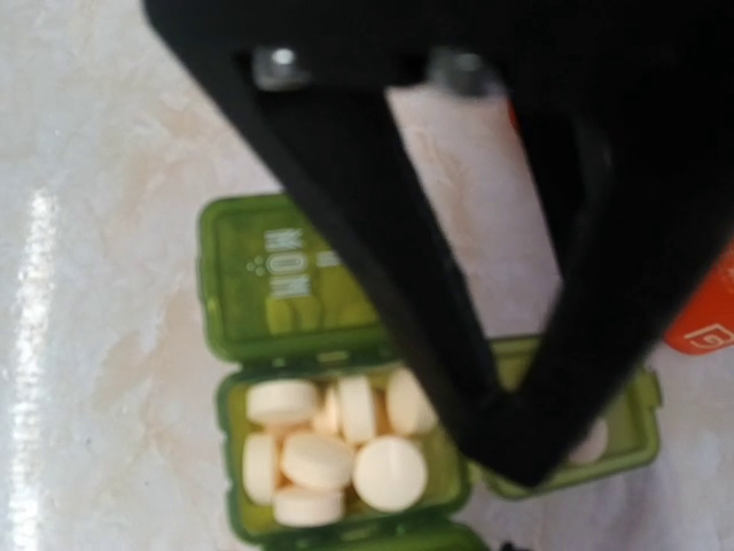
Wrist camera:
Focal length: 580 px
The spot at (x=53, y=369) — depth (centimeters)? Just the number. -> 18.0
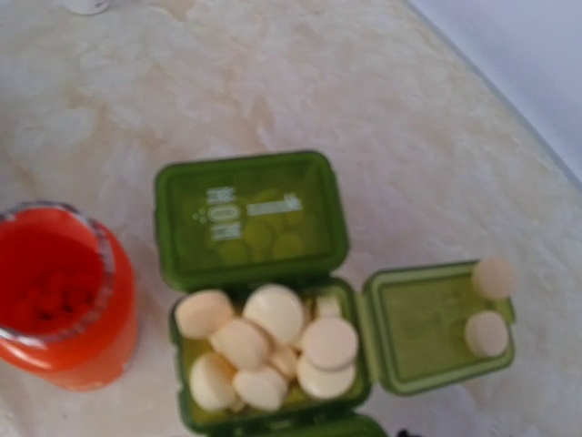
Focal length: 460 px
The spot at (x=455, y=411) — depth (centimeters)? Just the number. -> 24.5
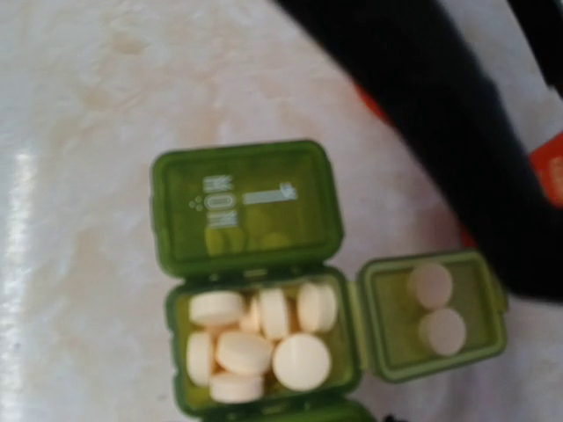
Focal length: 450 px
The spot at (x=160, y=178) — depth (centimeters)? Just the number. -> 9.7
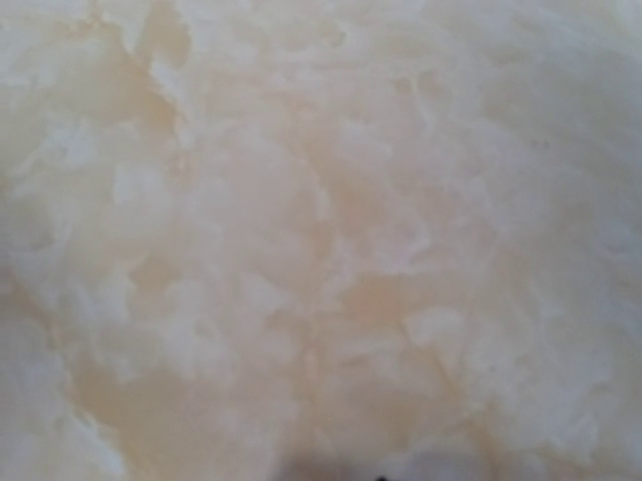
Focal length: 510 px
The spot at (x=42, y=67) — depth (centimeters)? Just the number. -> 13.5
